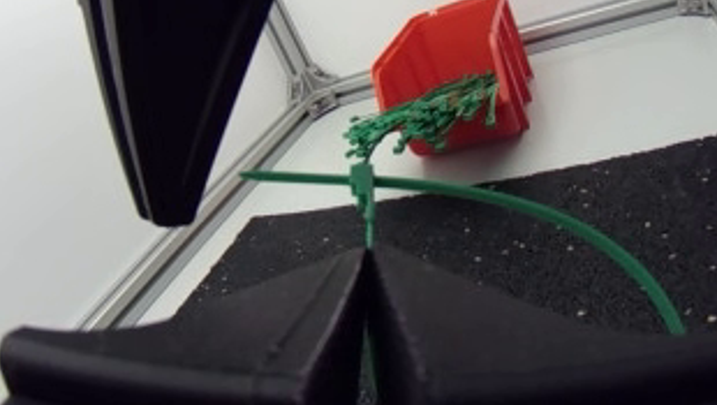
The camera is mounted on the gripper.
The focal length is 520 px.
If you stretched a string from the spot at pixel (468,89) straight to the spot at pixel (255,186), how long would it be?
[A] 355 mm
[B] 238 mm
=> [A] 355 mm
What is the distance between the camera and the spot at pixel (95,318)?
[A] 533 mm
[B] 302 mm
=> [A] 533 mm
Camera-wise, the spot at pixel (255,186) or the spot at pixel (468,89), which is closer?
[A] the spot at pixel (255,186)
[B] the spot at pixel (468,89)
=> [B] the spot at pixel (468,89)
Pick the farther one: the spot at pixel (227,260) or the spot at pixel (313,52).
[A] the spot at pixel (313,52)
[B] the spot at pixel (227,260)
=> [A] the spot at pixel (313,52)
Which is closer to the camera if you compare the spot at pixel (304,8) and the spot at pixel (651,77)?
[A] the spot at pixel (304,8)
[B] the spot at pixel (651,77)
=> [B] the spot at pixel (651,77)
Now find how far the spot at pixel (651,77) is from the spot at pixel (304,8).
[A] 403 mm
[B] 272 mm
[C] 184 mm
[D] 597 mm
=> [D] 597 mm
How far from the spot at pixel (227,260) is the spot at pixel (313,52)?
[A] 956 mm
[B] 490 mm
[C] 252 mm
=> [B] 490 mm
